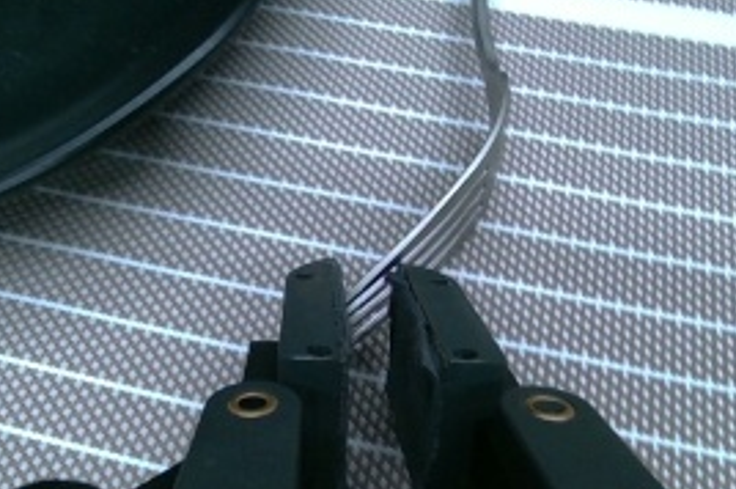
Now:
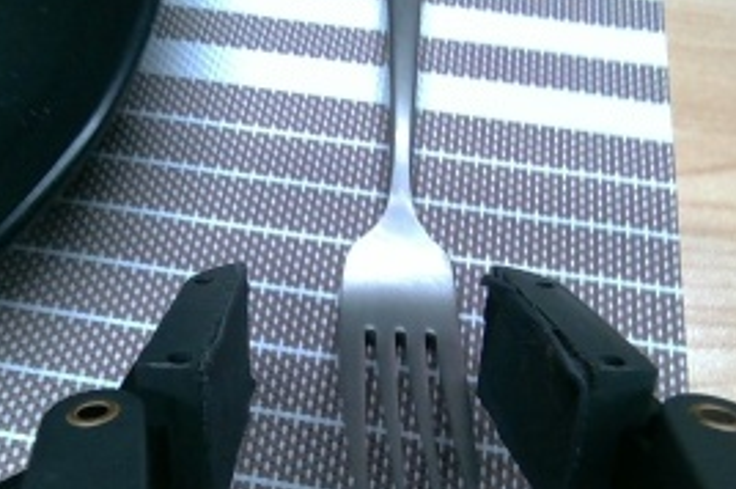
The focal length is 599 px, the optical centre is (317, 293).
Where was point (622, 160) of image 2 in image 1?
[725, 67]
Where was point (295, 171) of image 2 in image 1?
[418, 63]
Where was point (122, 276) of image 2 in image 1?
[260, 142]
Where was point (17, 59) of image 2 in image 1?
out of view
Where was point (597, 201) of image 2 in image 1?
[701, 101]
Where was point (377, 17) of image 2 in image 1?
out of view
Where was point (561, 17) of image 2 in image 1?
out of view
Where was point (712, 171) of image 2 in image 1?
out of view
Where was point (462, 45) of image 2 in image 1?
out of view
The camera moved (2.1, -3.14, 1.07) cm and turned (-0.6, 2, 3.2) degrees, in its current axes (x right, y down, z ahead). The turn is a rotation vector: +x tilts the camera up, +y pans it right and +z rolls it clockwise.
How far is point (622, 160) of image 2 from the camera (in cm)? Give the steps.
Match in image 1: (725, 67)
Lens distortion: small
With the camera's turn undone = (725, 67) rotated by (0.6, -2, -3.2) degrees = (684, 43)
Disparity in y = 43 - 160 = -117 px
Pixels from centre = 43 - 293 = -250 px
Depth = (focal length * move down - pixels from centre * move ahead) / disparity = (599 * (-3.14) - (-250) * 1.07) / (-117) = (-1880.86 - (-267.5)) / (-117) = -1613.36 / (-117) = 13.8 cm
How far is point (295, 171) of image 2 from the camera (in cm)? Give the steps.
Match in image 1: (418, 63)
Lens distortion: small
With the camera's turn undone = (418, 63) rotated by (0.6, -2, -3.2) degrees = (384, 52)
Disparity in y = 52 - 171 = -119 px
Pixels from centre = 52 - 293 = -241 px
Depth = (focal length * move down - pixels from centre * move ahead) / disparity = (599 * (-3.14) - (-241) * 1.07) / (-119) = (-1880.86 - (-257.87)) / (-119) = -1622.99 / (-119) = 13.6 cm
